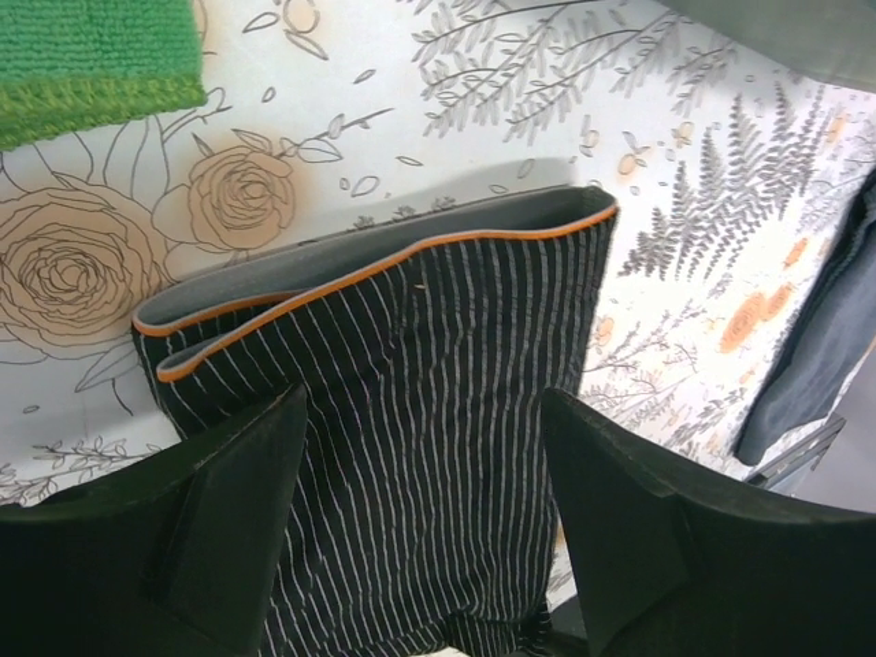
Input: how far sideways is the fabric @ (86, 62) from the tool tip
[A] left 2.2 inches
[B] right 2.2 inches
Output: [A] left 2.2 inches
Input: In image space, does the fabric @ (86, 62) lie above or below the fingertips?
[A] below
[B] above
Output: [B] above
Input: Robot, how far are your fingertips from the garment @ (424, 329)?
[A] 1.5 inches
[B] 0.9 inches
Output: [B] 0.9 inches
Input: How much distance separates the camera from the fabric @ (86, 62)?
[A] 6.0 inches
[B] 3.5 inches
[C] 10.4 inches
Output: [B] 3.5 inches
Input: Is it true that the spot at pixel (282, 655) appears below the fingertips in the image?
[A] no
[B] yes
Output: [B] yes
